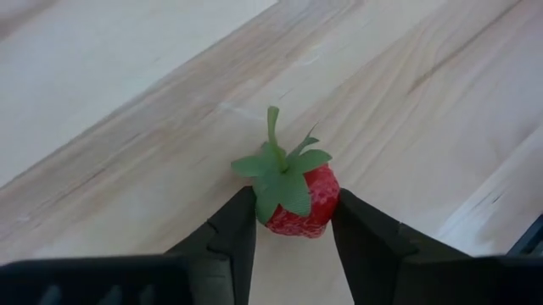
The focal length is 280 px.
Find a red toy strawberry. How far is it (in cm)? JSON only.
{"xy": [294, 182], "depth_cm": 9.6}
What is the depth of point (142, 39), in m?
0.10
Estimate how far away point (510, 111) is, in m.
0.16
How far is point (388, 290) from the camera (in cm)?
6.4
